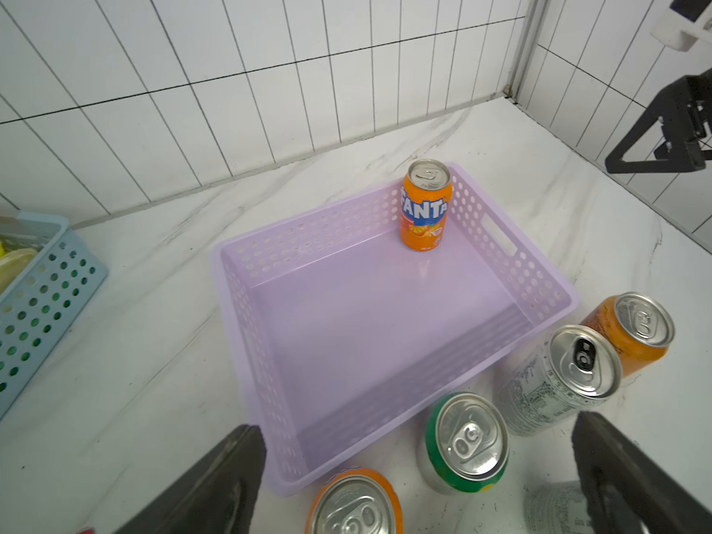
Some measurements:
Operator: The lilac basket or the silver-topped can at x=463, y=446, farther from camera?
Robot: The lilac basket.
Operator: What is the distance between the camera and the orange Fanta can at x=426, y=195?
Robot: 14.6 inches.
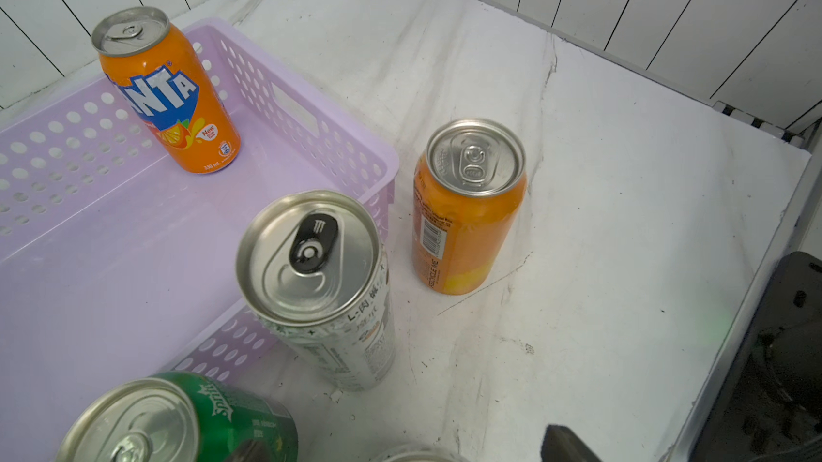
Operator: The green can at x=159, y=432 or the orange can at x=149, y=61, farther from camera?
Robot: The orange can.
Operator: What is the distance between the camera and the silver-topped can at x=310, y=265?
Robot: 4.4 inches.
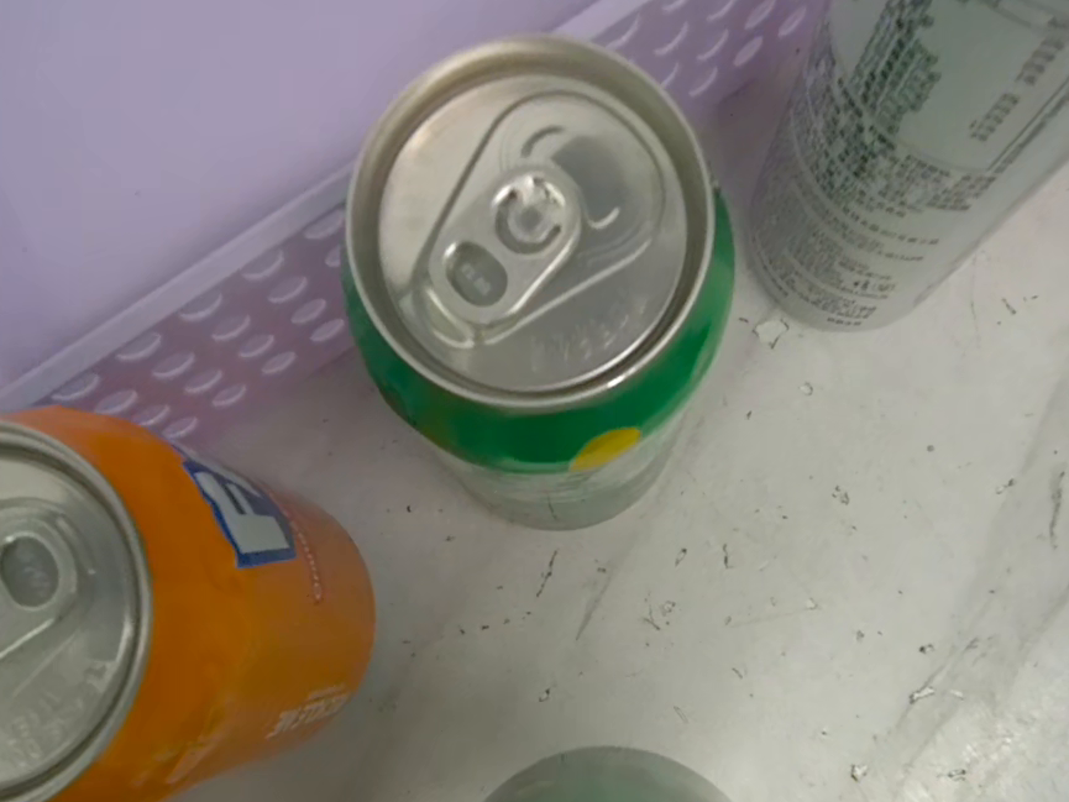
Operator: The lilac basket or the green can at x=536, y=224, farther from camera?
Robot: The lilac basket.
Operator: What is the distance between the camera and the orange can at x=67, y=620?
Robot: 4.5 inches.
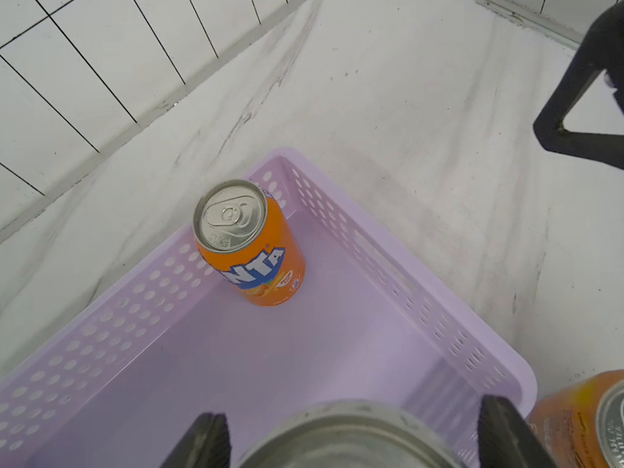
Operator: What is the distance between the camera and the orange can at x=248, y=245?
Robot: 10.6 inches.
